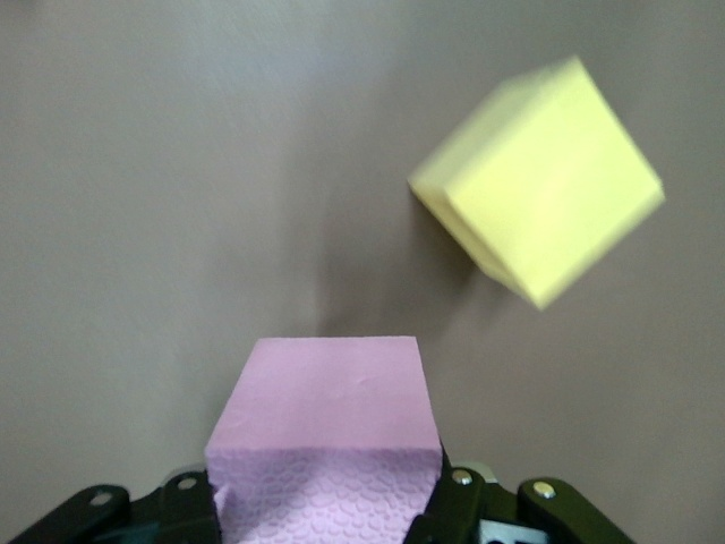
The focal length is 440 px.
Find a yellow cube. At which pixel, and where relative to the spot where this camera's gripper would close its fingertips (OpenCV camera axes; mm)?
(540, 181), offset (73, -92, -10)

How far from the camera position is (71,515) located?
0.098 metres

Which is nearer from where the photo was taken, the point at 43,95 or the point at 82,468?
the point at 43,95

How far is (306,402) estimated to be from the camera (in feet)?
0.394

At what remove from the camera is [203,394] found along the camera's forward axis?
0.737 feet

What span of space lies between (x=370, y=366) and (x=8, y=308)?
17.9 cm

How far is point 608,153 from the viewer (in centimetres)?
15.4

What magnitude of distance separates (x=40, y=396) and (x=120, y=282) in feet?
0.237

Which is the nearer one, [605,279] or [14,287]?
[14,287]

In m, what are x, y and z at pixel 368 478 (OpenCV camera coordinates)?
(0.001, 0.049, 0.105)

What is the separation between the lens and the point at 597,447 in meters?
0.266

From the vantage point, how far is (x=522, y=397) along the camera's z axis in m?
0.250

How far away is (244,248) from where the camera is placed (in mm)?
208

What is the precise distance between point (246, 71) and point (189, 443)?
0.612ft

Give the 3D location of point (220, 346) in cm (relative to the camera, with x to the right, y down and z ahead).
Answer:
(-7.3, 3.6, 21.9)

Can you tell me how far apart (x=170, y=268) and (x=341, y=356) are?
0.354ft

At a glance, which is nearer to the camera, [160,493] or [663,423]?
[160,493]

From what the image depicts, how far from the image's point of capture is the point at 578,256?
163 millimetres

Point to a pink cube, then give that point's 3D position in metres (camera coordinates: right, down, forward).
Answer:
(325, 438), at (-0.010, 0.040, 0.106)
